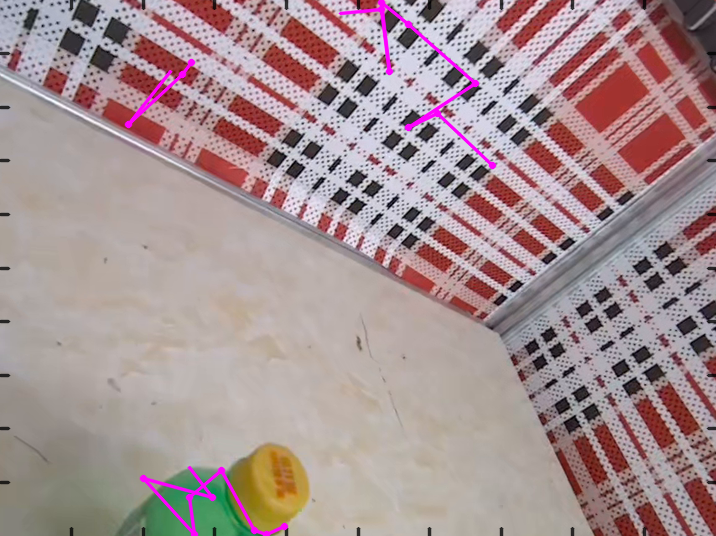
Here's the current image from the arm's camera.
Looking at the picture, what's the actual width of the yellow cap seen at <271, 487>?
around 3.2 centimetres
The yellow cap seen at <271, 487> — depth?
around 21.8 centimetres
